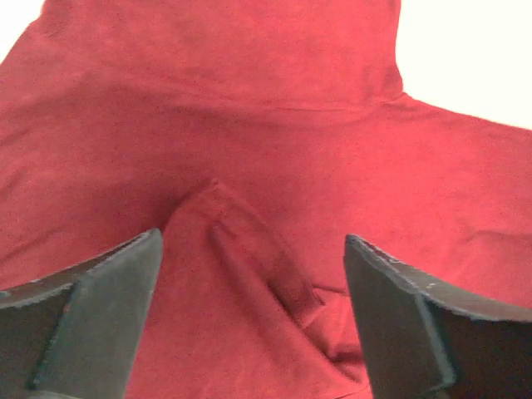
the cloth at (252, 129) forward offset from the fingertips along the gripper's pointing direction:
8.0 centimetres.
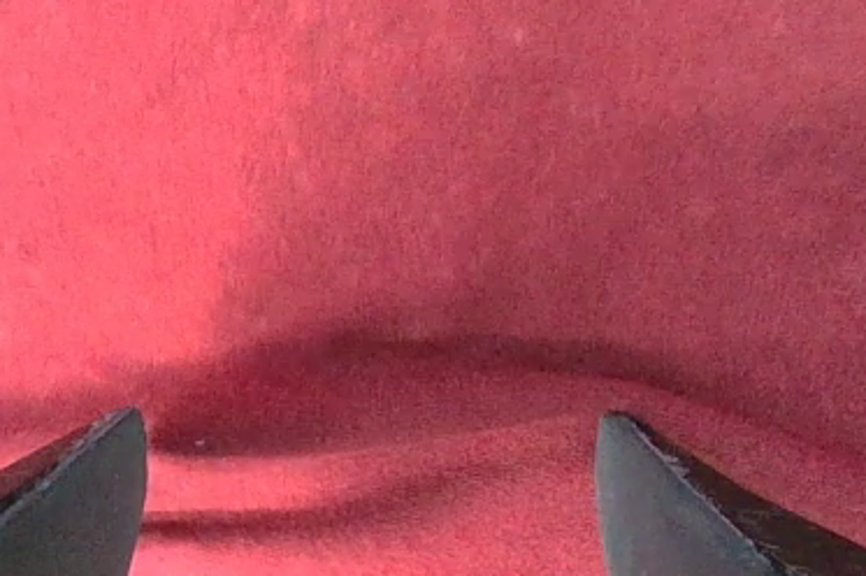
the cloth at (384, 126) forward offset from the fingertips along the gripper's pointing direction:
2.6 centimetres.
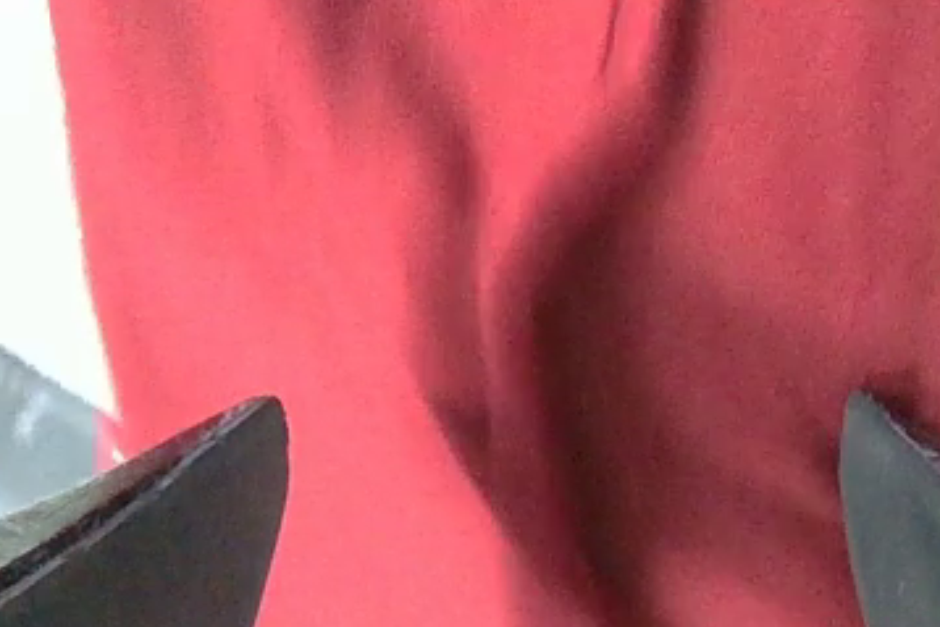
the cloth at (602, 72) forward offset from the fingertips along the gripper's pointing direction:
2.9 centimetres.
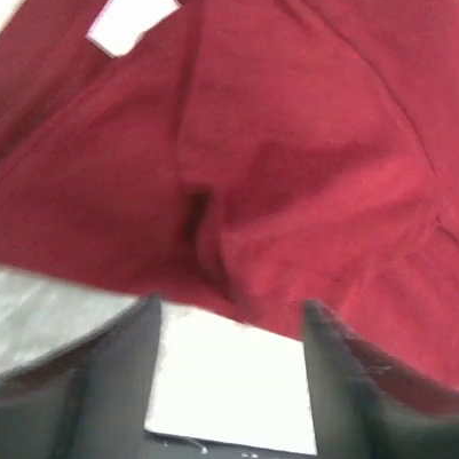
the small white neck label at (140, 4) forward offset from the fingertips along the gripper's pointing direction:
10.9 centimetres.
